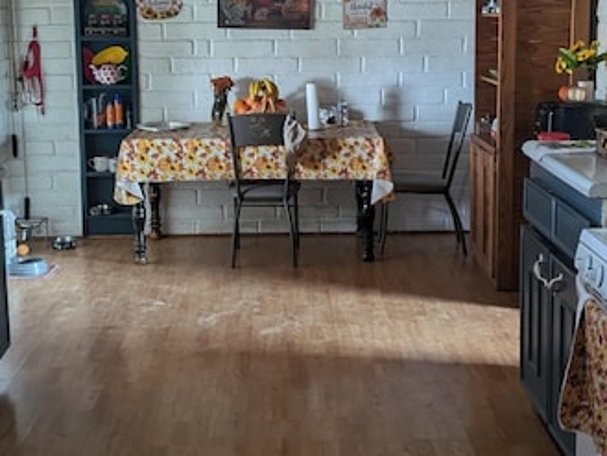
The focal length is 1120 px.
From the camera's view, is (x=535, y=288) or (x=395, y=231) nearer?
(x=535, y=288)

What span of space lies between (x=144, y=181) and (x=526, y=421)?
3042 mm

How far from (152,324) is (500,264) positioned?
179 centimetres

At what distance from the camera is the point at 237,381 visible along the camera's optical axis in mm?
4483

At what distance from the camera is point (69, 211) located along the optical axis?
23.6ft

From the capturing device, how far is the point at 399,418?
4.08 m

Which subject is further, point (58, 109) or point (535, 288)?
point (58, 109)

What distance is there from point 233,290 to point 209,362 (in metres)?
1.16

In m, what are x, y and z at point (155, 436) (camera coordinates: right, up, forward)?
(-0.52, -0.73, 3.92)

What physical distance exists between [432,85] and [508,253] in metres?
1.71

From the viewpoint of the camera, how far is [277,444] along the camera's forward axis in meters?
3.86

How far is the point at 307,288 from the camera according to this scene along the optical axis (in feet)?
19.3

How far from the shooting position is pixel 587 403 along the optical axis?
2832mm

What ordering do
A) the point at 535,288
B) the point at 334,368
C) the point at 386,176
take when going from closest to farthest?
the point at 535,288 < the point at 334,368 < the point at 386,176

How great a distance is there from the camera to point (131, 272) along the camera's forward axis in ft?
20.6

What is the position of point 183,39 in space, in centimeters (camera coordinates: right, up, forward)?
(-75, 118, 698)

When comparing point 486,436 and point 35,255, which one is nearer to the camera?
point 486,436

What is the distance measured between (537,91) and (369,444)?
243cm

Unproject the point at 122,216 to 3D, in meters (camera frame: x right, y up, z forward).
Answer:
(-1.17, 0.07, 7.18)

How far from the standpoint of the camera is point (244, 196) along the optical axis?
6.24 m

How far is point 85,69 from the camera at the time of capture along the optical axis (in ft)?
23.0

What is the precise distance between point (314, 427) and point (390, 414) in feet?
0.99

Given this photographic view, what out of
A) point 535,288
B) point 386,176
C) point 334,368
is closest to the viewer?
point 535,288
